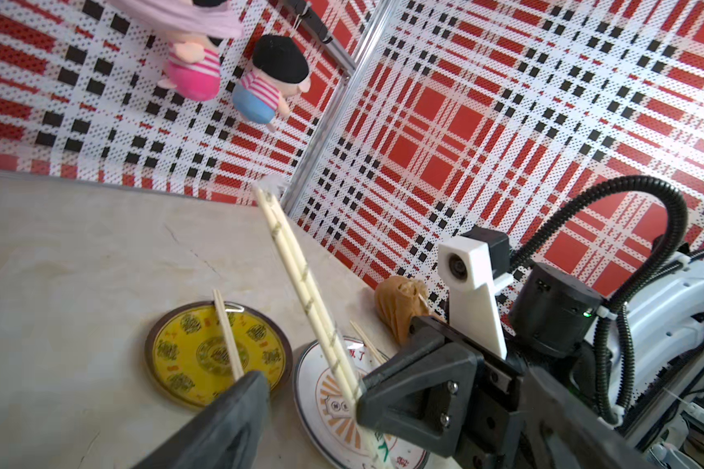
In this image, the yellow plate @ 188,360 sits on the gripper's left.
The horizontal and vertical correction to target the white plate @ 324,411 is 8 centimetres to the left and 24 centimetres down.
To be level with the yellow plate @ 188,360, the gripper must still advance 14 centimetres.
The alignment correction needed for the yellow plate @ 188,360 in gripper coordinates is 22 centimetres to the left and 16 centimetres down.
